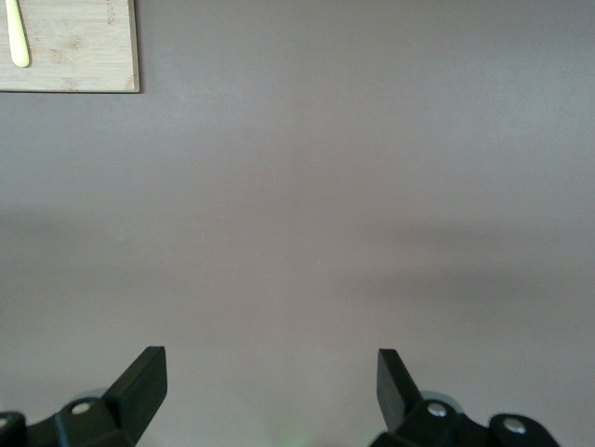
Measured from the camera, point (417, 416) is 10.3 centimeters away.
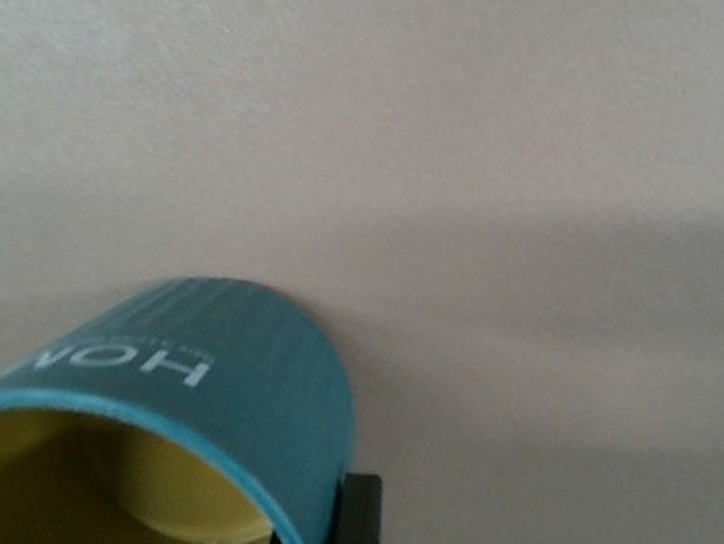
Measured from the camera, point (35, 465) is 18.9 centimeters away.
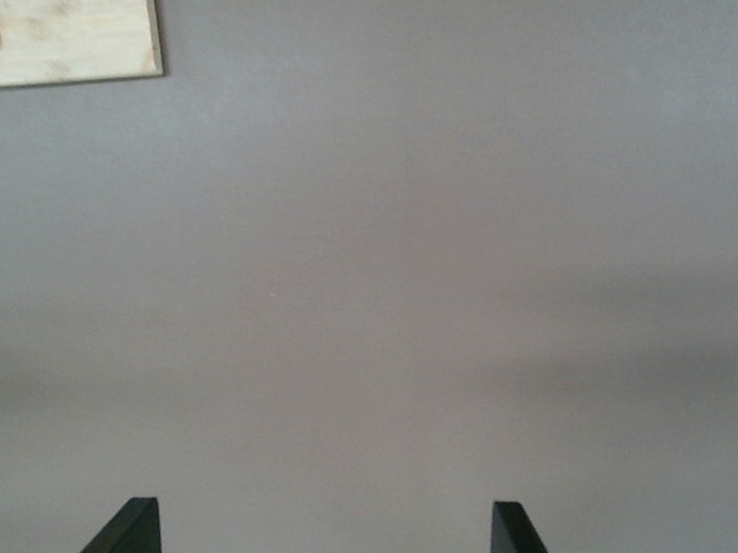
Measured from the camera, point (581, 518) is 62.3 centimeters away.
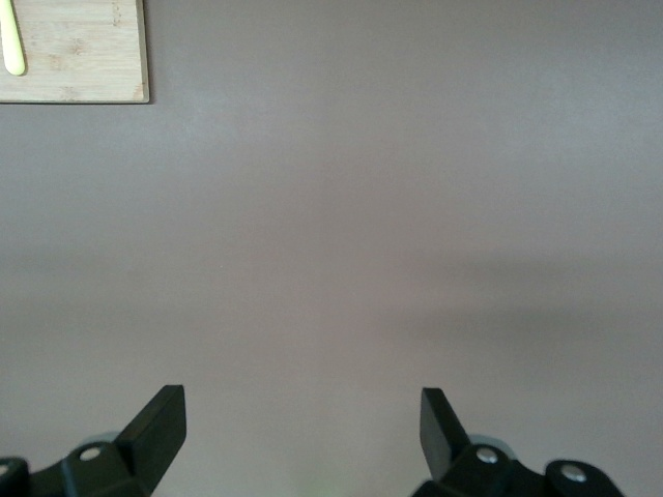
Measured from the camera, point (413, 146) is 52.8 centimeters away.
